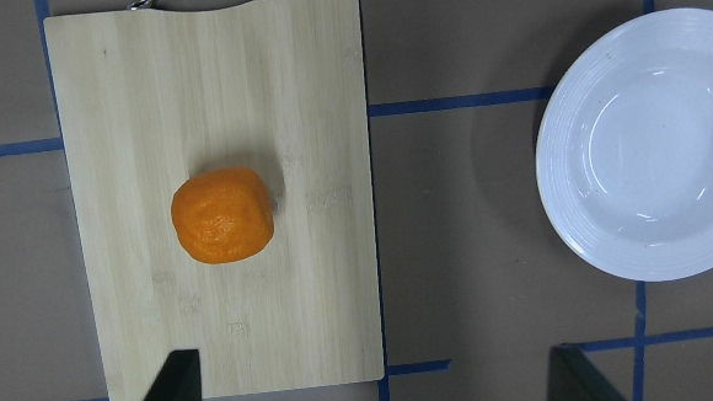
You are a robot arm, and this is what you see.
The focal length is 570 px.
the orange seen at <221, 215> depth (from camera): 40.4 cm
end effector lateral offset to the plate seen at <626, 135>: 23.8 cm right
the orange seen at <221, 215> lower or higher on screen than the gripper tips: Higher
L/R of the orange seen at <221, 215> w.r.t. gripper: Left
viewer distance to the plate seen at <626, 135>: 47.9 cm
